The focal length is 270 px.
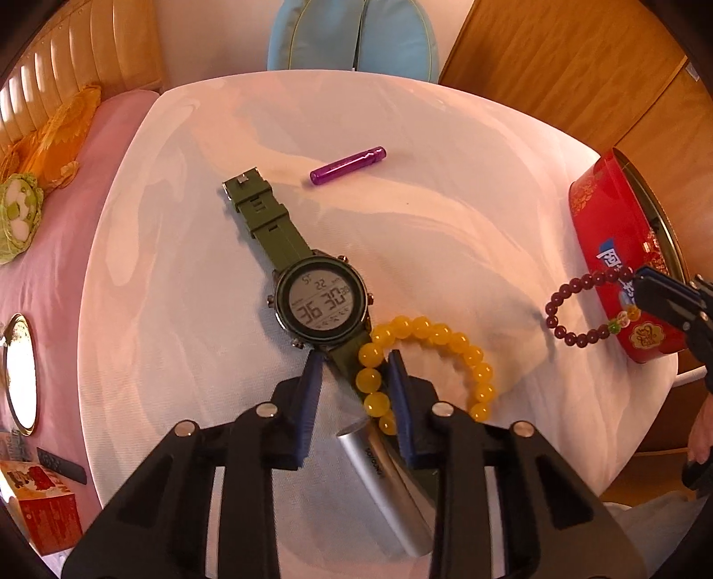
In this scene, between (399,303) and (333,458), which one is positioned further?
(399,303)

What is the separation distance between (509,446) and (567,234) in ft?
0.794

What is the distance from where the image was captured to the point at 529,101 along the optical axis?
1.658 ft

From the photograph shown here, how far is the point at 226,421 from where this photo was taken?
110mm

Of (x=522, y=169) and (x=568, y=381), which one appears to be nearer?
(x=568, y=381)

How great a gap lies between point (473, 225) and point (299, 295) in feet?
0.429

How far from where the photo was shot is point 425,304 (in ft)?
0.489

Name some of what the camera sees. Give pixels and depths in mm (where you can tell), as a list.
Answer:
- yellow bead bracelet (428,361)
- green watch (323,301): 129 mm
- red tin (624,263)
- small purple tube (348,165): 167 mm
- dark red bead bracelet (584,307)

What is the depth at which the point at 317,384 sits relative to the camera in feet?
0.342

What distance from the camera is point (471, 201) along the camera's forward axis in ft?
0.611

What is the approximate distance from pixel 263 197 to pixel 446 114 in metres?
0.216

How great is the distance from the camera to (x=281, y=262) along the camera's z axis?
0.135 meters

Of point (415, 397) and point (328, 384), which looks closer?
point (415, 397)

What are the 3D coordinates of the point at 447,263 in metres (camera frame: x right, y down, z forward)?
(0.058, -0.018, 0.161)

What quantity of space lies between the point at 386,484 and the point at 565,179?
373 millimetres

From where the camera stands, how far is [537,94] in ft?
1.538

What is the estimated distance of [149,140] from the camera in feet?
0.523

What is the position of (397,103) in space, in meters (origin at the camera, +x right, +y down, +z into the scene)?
(0.043, -0.185, 0.220)
